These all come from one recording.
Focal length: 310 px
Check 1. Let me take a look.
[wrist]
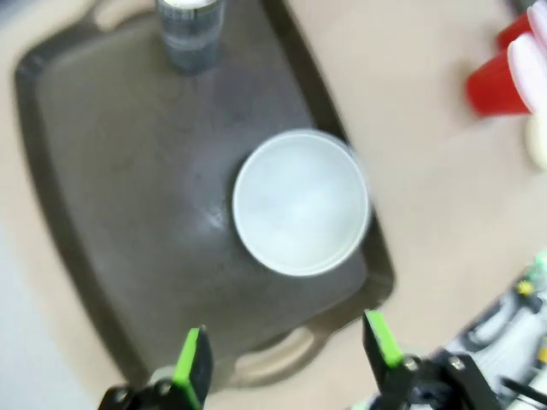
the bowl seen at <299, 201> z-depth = 281 millimeters.
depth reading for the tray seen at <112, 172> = 253 millimeters.
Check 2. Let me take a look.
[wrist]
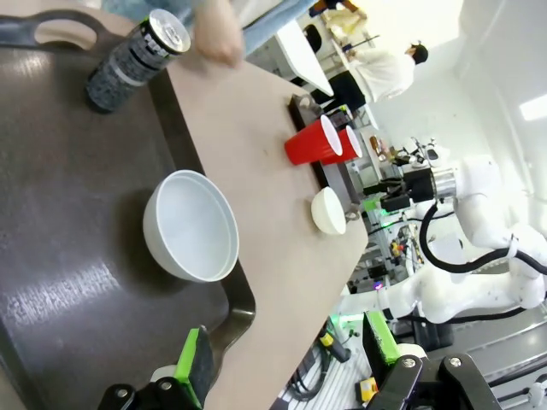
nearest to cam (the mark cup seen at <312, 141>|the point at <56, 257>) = The point at <56, 257>.
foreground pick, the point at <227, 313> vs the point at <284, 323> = The point at <227, 313>.
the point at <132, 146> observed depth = 307 millimeters.
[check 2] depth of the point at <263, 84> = 719 millimeters.
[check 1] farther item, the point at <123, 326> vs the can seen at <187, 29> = The point at <123, 326>.
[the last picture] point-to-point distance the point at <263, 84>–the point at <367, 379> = 1085 millimeters.
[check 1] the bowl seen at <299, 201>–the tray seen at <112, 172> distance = 174 millimeters.
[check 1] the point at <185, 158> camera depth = 268 millimeters.
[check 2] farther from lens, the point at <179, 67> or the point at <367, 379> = The point at <367, 379>.
